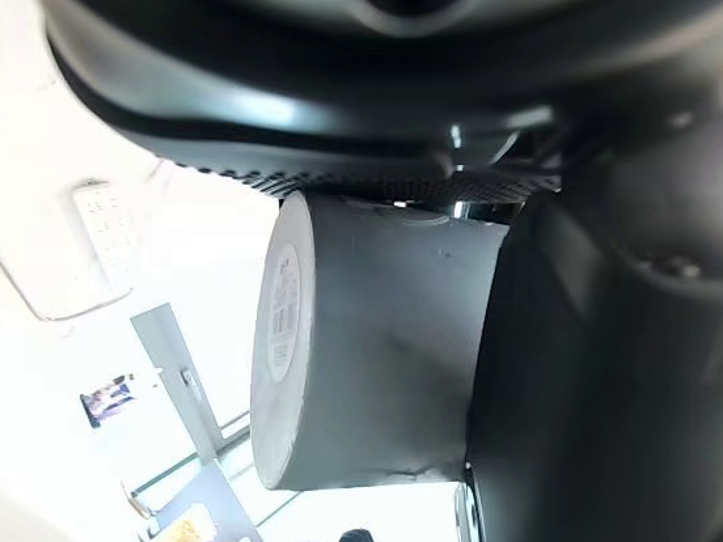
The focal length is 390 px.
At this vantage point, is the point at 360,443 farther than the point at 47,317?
No

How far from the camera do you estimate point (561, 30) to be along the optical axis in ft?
0.137

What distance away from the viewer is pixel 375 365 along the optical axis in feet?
0.217

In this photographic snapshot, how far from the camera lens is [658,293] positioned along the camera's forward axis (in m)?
0.043

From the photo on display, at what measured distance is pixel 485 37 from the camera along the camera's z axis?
4.4cm

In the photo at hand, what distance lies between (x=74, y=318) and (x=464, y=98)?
100.7 cm

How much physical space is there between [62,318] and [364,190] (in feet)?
3.183

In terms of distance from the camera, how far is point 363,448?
0.068 m

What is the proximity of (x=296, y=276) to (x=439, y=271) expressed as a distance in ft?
0.088

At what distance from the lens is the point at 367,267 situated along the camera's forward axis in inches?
2.72

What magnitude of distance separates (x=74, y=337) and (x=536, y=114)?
1.046m

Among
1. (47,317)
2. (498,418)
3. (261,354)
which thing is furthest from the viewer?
(47,317)

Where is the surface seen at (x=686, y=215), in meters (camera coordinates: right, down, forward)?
(0.038, -0.007, 0.045)

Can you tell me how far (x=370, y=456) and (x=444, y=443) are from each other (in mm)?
14

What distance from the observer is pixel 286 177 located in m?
0.073

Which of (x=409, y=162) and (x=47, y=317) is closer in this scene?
(x=409, y=162)

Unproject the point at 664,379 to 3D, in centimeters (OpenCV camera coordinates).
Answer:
(3.5, 1.2, 4.3)

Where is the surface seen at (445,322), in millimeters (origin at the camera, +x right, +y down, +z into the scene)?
(15, 9, 69)

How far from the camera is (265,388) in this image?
87 millimetres

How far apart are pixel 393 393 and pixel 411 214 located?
3.6cm

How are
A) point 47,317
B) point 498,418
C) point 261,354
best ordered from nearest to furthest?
point 498,418, point 261,354, point 47,317

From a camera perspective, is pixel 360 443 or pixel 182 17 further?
pixel 360 443

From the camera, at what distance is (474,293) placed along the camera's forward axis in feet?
0.234
